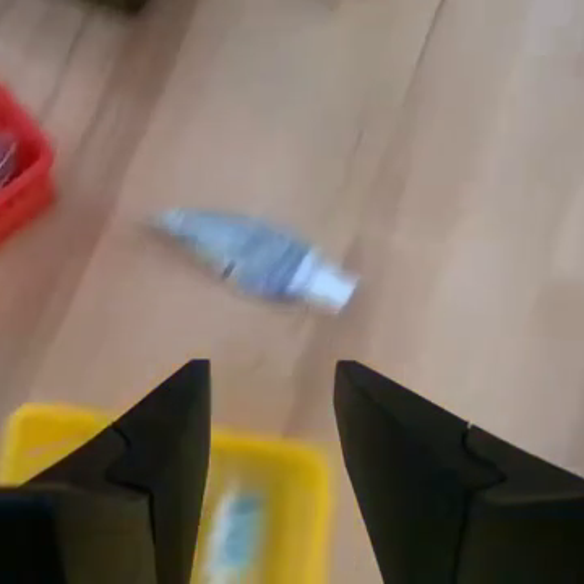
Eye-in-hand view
Operator: What is the distance between the camera and the yellow basket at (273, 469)?
Robot: 8.5 inches
Operator: What is the up/down distance the TCP must travel in the tool frame to align with the yellow basket?
Robot: 3.3 inches down
